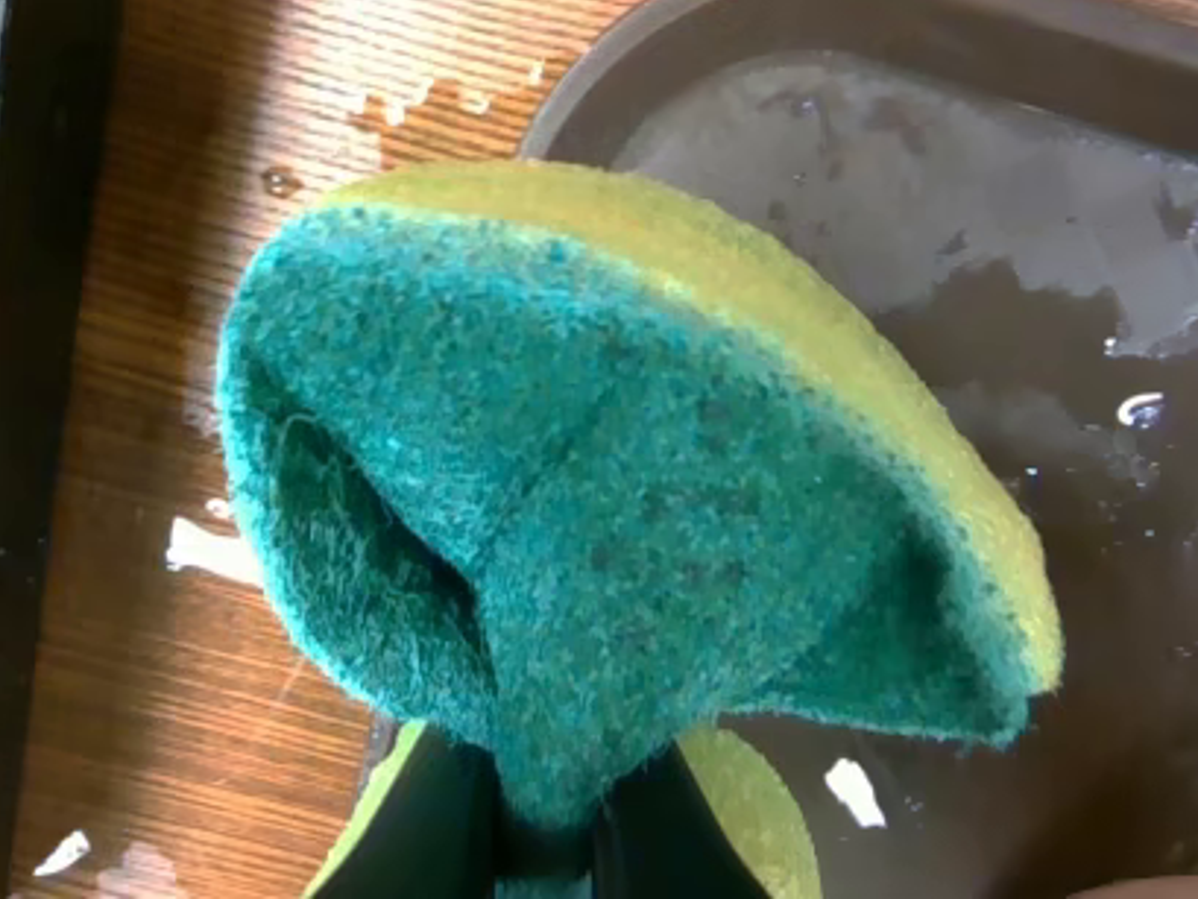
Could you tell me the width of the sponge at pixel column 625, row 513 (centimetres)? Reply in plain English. Just about 5.7 centimeters.
